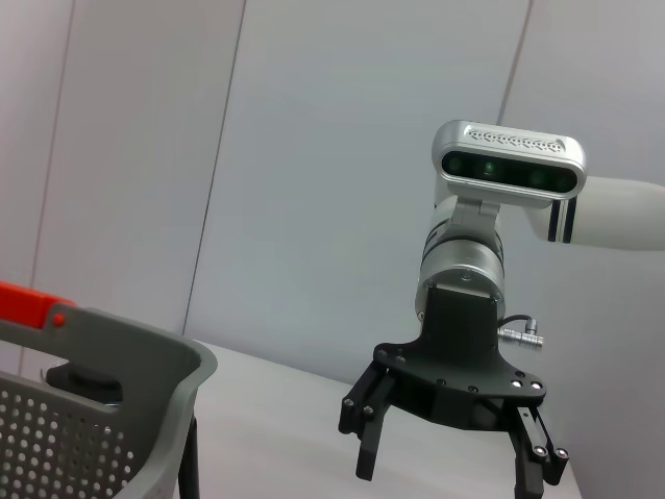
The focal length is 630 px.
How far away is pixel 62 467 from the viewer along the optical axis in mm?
431

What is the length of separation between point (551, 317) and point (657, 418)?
7.06 inches

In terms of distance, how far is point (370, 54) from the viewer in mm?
862

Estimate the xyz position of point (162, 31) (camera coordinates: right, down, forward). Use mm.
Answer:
(-186, -238, 698)

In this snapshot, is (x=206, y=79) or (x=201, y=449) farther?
(x=206, y=79)

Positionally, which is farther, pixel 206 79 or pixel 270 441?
pixel 206 79

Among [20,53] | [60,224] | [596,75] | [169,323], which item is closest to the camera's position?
[20,53]

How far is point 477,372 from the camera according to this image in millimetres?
353

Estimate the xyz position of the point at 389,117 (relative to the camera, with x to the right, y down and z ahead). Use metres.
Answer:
(0.077, -0.181, 0.869)

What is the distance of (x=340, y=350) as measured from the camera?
92.7cm

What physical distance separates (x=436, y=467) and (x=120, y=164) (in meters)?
0.485

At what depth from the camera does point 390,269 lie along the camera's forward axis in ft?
2.947

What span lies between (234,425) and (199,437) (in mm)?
50

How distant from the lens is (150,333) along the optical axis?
0.403 metres

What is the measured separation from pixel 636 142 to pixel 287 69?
466 mm

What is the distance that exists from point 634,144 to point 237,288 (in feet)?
1.882

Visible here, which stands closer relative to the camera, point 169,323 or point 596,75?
point 596,75

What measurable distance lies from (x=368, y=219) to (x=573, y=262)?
10.88 inches

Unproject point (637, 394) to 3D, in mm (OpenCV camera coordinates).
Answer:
(392, 187, 828)

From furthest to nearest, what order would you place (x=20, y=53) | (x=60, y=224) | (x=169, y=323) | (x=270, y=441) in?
(x=169, y=323) → (x=270, y=441) → (x=60, y=224) → (x=20, y=53)

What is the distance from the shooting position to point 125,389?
41.1 cm

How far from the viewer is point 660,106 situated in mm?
799

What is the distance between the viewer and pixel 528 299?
0.856m
